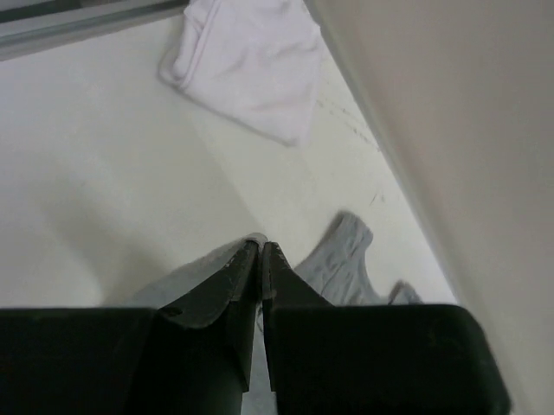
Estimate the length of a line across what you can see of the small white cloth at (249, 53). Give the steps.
Real size ≈ 16.0 cm
Edges: (183, 24), (317, 83)
Size in pixels = √((317 − 183)² + (83 − 24)²) = 146 px
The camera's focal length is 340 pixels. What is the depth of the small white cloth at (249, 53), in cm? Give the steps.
Distance = focal length × real size / size in pixels = 340 × 16.0 / 146 = 37.3 cm
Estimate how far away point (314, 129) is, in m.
0.414
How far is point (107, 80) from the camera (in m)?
0.284
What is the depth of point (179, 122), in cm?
31.5
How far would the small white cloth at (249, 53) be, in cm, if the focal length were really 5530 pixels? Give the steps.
Distance = focal length × real size / size in pixels = 5530 × 16.0 / 146 = 606.0 cm
